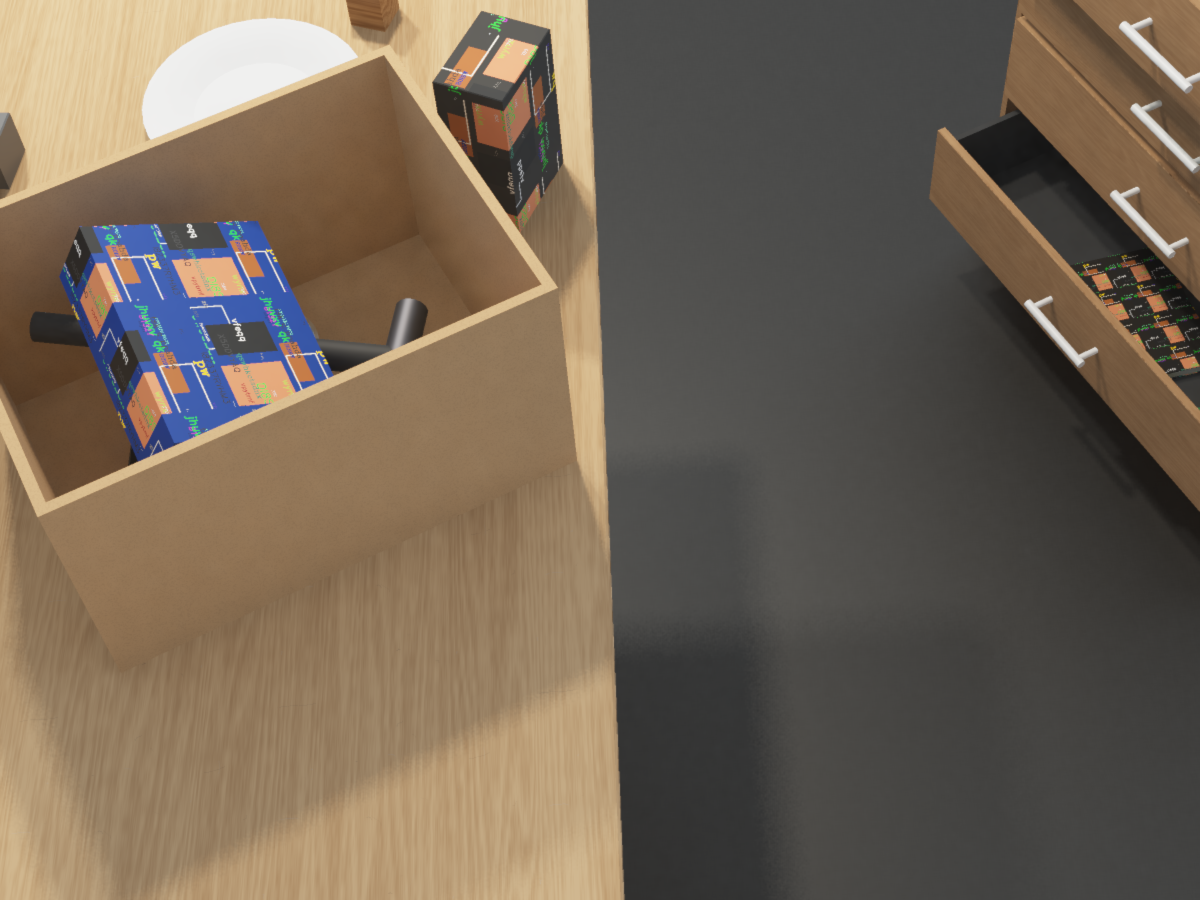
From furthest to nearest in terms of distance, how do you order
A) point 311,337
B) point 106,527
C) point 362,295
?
point 362,295
point 311,337
point 106,527

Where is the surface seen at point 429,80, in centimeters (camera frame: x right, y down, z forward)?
(-16.5, -35.7, 184.2)

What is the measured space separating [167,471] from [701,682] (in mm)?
1241

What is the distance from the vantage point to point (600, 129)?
9.989ft

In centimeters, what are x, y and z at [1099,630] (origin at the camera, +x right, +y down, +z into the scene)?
(64.7, 23.4, 247.2)

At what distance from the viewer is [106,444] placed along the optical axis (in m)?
1.605

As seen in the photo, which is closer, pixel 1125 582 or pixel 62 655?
pixel 62 655

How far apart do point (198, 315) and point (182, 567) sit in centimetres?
19.0

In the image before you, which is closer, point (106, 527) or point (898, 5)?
point (106, 527)

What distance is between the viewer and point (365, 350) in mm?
1501

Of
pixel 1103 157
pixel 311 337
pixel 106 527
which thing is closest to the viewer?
pixel 106 527

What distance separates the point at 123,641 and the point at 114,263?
0.286m

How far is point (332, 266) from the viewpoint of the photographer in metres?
1.699

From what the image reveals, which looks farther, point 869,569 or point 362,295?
point 869,569

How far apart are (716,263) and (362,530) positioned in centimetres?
145.9

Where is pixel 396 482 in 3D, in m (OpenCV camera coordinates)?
(-0.157, 0.025, 1.473)

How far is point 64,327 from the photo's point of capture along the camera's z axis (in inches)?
59.81

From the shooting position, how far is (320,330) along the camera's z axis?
1.665 meters

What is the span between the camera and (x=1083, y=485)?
260.3 cm

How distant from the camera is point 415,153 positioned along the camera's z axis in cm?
159.6

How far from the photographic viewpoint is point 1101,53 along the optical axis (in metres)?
2.349

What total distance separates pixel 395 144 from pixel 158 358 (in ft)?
1.111

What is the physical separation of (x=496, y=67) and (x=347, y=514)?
16.21 inches
